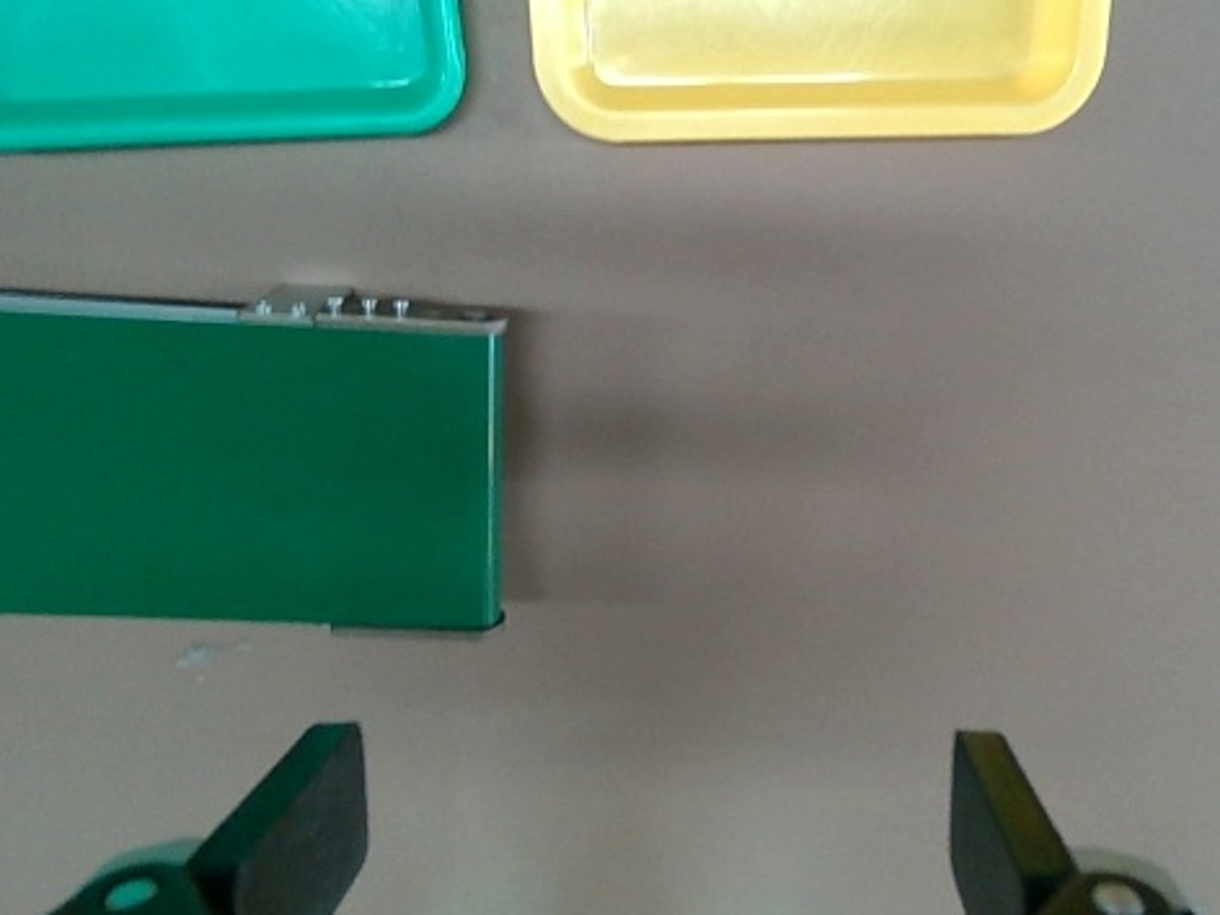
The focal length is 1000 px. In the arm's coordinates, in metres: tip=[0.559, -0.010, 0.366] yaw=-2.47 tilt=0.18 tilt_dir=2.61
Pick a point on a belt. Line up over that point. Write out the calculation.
Belt: pixel (182, 453)
Going straight down, the gripper lands at: (657, 312)
Error right in the image ≈ -0.218 m
Error up in the image ≈ -0.046 m
Image right, in the arm's axes = (cos(yaw), sin(yaw)) = (cos(-2.47), sin(-2.47)) = (-0.783, -0.622)
Image up, in the arm's axes = (-sin(yaw), cos(yaw)) = (0.622, -0.783)
Move = error right × image right + error up × image up = -0.218 × (-0.783, -0.622) + (-0.046) × (0.622, -0.783) = (0.142, 0.172) m
Goal = tip + move = (0.559, -0.010) + (0.142, 0.172) = (0.701, 0.162) m
Length of the move = √(0.142² + 0.172²) = 0.223 m
Lined up to begin with (within 0.02 m)? 0.223 ≥ 0.02, so no
